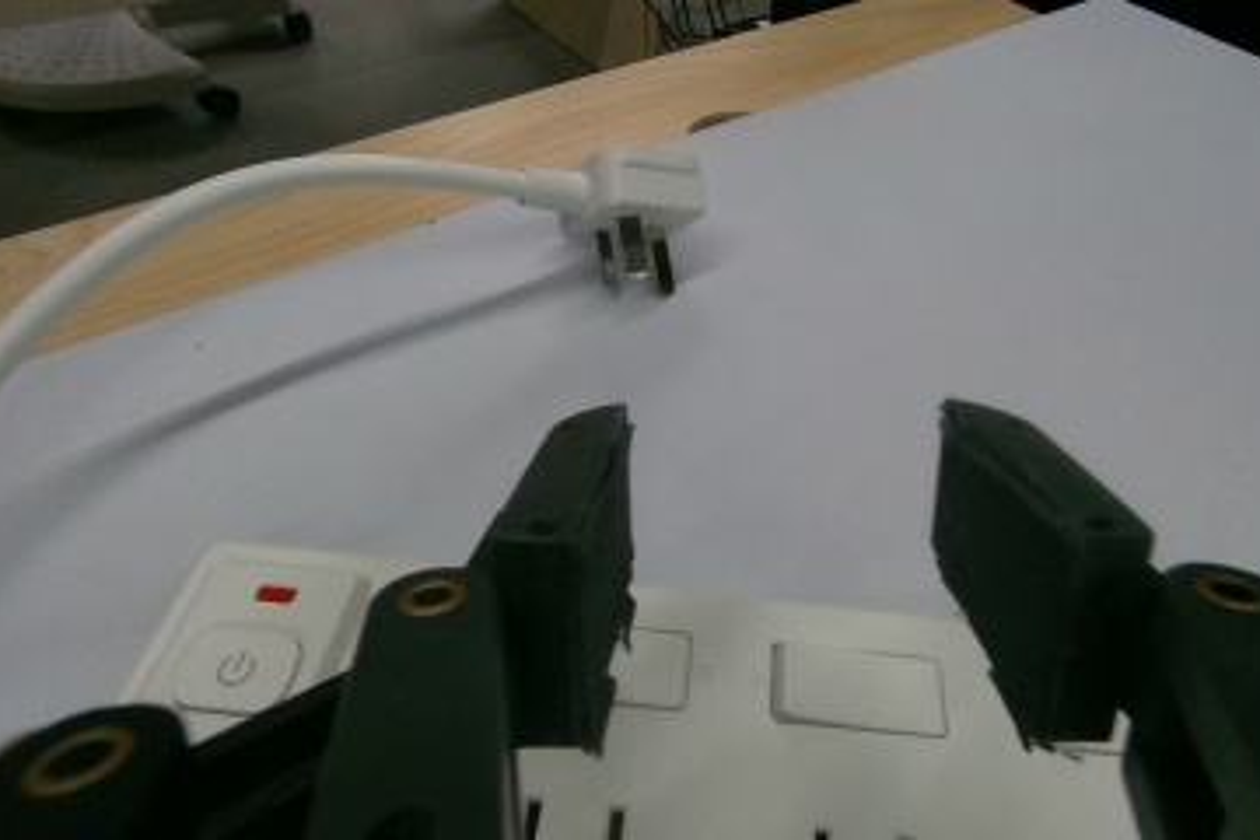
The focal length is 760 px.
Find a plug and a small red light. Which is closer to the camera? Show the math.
Plug: at (628, 201), depth ≈ 20.3 cm
Small red light: at (271, 593), depth ≈ 13.2 cm
Depths: 13.2 < 20.3
Answer: small red light
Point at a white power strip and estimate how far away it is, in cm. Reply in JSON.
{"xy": [813, 726], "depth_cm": 12.6}
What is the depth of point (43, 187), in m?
1.276
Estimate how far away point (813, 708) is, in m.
0.126
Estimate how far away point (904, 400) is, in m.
0.209
